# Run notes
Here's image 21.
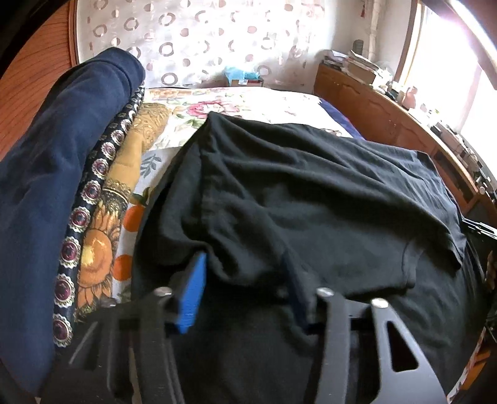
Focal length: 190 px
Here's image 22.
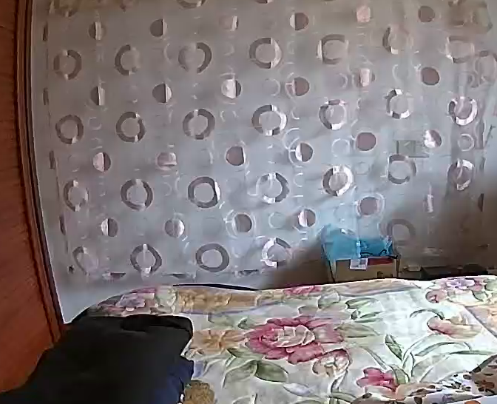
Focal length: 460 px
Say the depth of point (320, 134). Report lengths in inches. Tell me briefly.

77.9 in or so.

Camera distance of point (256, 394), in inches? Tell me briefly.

About 34.7 in.

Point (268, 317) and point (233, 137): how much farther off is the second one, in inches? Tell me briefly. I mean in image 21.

Something like 3.6 in.

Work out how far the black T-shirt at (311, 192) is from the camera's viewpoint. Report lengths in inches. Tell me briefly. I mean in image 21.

The black T-shirt at (311, 192) sits about 6.5 in away.

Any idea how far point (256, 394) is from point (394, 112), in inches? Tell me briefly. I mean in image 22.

~58.1 in

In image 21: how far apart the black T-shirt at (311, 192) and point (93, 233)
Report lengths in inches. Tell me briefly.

It's about 6.7 in.

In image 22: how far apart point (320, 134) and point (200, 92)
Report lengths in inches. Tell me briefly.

21.5 in

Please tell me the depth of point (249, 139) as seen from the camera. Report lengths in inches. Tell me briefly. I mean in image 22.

Point (249, 139) sits about 77.9 in away.

